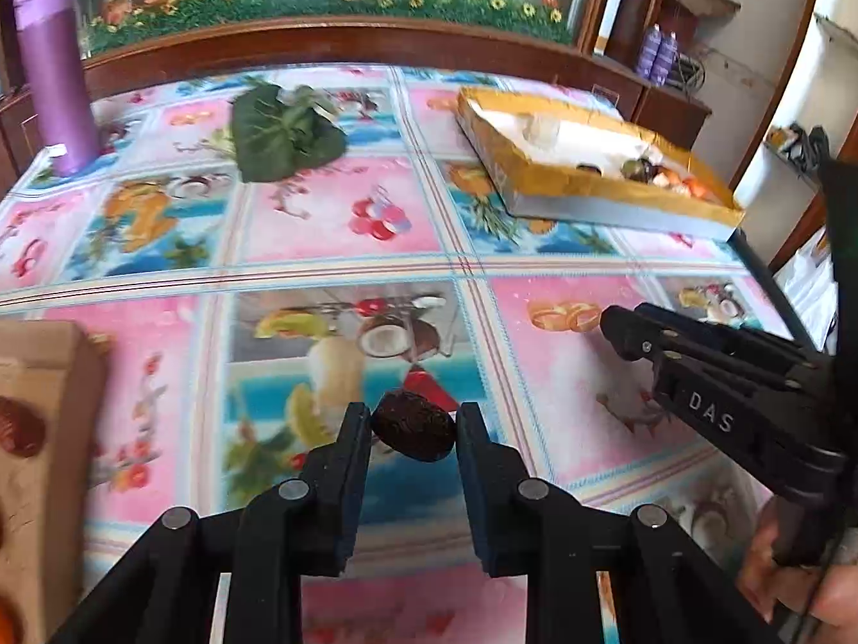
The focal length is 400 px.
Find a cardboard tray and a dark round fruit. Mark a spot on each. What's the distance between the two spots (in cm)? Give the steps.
Cardboard tray: pixel (556, 192), depth ≈ 25.8 cm
Dark round fruit: pixel (410, 424), depth ≈ 12.1 cm
Difference across the image ≈ 15.7 cm
Depth difference = 25.8 - 12.1 = 13.7 cm
Distance = √(difference across the image² + depth difference²) = √(15.7² + 13.7²) = 20.8 cm
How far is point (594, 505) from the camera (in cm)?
15.2
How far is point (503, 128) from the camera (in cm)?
38.2
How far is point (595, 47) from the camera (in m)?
1.155
